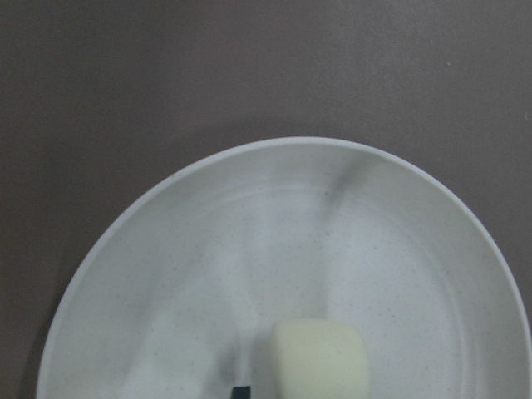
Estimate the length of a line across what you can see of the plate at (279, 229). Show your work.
Real span ≈ 17.9 cm
Edges: (79, 268), (508, 268)
Apparent span = 508 - 79 = 429 px
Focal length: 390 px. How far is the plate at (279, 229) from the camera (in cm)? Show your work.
Distance = focal length * real span / apparent span = 390 * 17.9 / 429 = 16.3 cm
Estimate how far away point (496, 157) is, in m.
0.201
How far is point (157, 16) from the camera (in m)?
0.176
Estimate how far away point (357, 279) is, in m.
0.180
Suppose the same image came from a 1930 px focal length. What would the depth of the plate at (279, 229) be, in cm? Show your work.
Distance = focal length * real span / apparent span = 1930 * 17.9 / 429 = 80.5 cm
